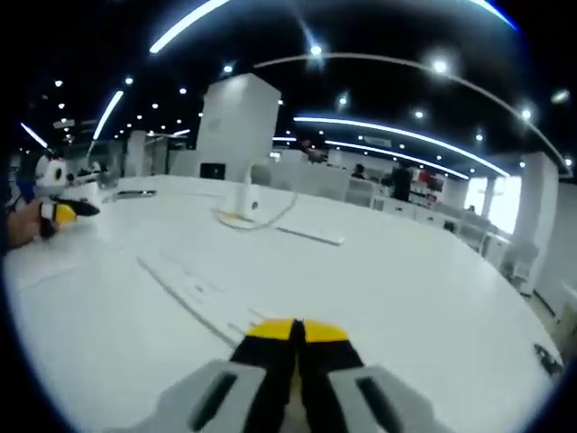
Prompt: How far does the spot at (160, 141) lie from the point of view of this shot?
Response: 416.0 cm

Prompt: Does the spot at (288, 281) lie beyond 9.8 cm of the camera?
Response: yes

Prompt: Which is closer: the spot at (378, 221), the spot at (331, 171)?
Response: the spot at (378, 221)

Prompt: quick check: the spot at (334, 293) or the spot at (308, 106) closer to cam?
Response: the spot at (334, 293)

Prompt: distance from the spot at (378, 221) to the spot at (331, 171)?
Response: 49.8 cm

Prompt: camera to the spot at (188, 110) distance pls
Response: 346.7 cm

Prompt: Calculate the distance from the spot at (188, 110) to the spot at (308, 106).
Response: 296.3 cm

